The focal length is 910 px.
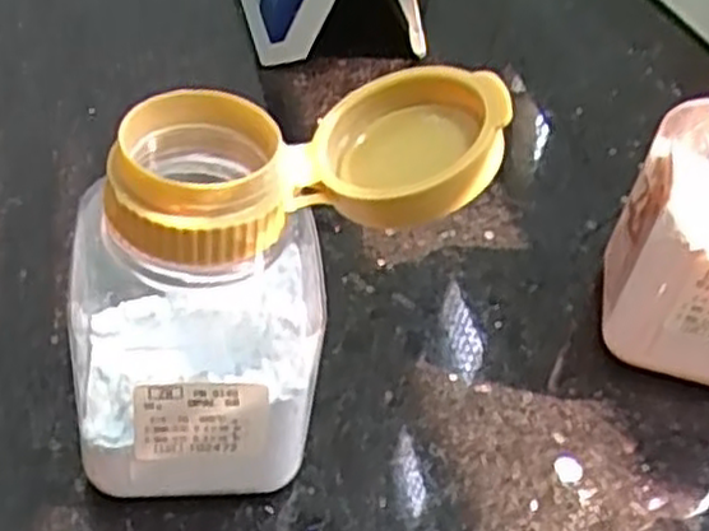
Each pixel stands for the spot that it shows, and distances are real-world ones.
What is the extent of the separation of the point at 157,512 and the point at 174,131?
0.071 metres

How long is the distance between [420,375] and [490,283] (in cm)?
3.6

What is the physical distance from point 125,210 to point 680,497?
0.407 ft

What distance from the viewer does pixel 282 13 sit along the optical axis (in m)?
0.272

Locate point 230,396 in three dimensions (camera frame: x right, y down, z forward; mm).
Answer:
(-20, 21, 147)

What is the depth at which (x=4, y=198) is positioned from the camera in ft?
0.733

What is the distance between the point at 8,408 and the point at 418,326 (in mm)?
91

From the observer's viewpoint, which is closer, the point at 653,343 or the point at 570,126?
the point at 653,343

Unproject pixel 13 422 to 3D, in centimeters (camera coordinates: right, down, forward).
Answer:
(-6.8, 3.1, 17.7)

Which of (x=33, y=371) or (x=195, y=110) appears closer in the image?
(x=195, y=110)

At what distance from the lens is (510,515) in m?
0.178

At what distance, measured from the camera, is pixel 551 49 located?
1.005 feet

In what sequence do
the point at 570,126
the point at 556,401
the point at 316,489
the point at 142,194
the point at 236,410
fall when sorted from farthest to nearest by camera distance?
1. the point at 570,126
2. the point at 556,401
3. the point at 316,489
4. the point at 236,410
5. the point at 142,194

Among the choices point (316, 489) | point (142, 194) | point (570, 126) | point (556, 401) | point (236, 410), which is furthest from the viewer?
point (570, 126)

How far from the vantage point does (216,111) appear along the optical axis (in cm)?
14.5

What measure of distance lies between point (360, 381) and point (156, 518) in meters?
0.054

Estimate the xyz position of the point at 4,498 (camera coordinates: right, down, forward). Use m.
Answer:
(-0.065, 0.043, 0.165)

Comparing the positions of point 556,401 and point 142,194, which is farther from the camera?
point 556,401

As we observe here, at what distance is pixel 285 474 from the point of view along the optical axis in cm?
16.8

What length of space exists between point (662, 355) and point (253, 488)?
0.094 meters

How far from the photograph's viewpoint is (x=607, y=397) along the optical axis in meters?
0.202

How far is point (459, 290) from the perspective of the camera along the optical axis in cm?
21.9

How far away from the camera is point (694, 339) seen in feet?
0.648
